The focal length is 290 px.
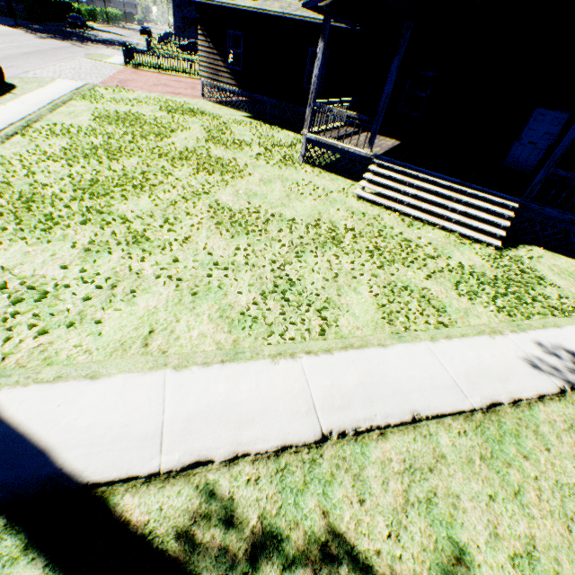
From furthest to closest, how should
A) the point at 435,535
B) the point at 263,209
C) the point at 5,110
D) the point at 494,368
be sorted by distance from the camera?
the point at 5,110, the point at 263,209, the point at 494,368, the point at 435,535

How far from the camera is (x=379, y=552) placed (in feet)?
8.60

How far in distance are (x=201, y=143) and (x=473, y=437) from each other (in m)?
12.3

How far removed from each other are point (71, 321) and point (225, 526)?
329cm

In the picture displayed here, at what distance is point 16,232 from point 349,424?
6.71 metres

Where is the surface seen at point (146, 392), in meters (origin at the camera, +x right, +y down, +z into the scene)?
(-1.67, 1.24, 3.41)

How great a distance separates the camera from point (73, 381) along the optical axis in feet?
11.0

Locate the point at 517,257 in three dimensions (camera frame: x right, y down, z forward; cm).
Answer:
(641, -84, 803)

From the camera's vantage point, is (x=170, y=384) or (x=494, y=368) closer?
(x=170, y=384)

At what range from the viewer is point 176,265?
541 cm

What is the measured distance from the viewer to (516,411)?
4027mm

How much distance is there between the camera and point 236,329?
176 inches

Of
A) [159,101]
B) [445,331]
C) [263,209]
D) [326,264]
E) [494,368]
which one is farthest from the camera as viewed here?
[159,101]

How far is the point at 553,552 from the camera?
9.32 ft

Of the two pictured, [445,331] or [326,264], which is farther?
[326,264]

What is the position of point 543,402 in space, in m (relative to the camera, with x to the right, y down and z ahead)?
(3.75, 1.68, 4.22)

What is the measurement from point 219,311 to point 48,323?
234 centimetres

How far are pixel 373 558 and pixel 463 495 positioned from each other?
125 centimetres

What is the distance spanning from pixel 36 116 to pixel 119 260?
31.6 ft

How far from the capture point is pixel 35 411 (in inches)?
120

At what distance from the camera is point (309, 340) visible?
4516 mm

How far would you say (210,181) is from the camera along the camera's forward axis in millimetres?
8508

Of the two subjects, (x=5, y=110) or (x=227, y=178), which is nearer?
(x=227, y=178)
